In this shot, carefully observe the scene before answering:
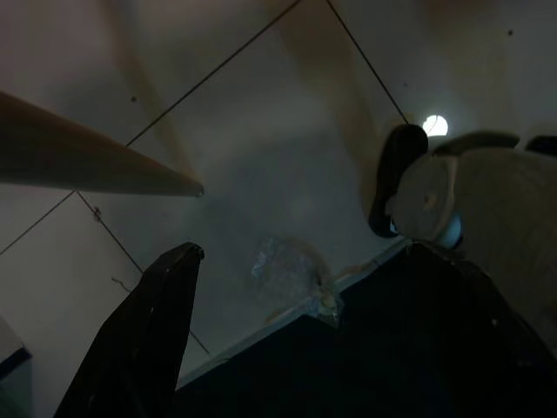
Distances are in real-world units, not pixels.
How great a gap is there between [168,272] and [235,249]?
0.561 m

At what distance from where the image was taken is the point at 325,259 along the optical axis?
2.060 ft

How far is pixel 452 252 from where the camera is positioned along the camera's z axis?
0.093 meters

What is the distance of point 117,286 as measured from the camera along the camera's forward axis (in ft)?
2.253

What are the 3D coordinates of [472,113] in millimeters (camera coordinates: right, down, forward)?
(301, -150, 558)

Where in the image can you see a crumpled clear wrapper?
(291,270)

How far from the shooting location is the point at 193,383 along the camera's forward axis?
2.345 feet

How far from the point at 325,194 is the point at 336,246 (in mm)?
93

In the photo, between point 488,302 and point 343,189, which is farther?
point 343,189

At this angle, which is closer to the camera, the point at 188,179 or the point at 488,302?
the point at 488,302

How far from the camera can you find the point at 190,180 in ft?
1.786

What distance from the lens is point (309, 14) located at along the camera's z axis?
1.834 ft

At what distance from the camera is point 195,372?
708 mm

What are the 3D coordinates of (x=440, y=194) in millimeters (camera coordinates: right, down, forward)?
(119, -10, 264)

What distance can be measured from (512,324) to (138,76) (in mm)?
653

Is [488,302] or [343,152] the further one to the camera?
[343,152]

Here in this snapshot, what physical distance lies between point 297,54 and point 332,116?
0.114m

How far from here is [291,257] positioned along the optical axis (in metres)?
0.633
